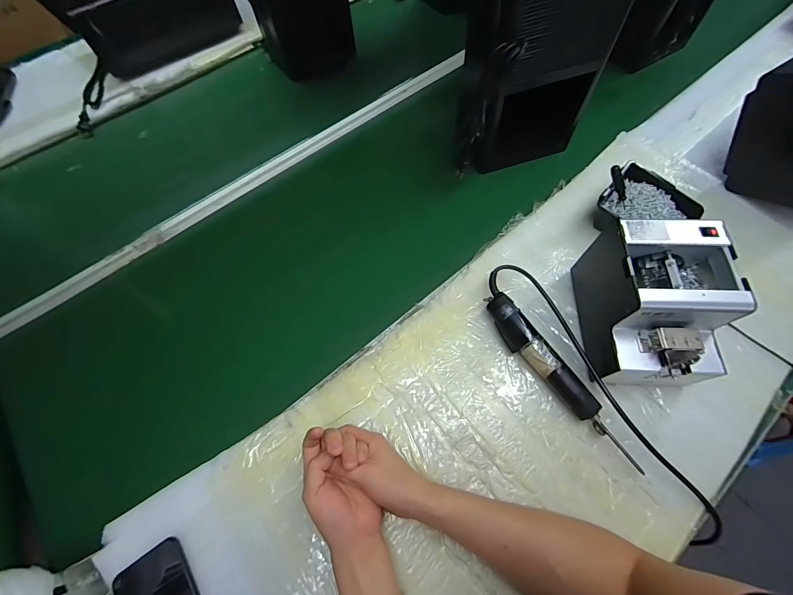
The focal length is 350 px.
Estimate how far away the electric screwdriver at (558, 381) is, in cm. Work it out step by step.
Edges: (489, 297), (643, 474)
Physical span across the line of sight ≈ 32.0 cm
Apparent span = √((643 − 489)² + (474 − 297)²) = 235 px
Distance = focal length × physical span ÷ apparent span = 350 × 32.0 ÷ 235 = 47.7 cm
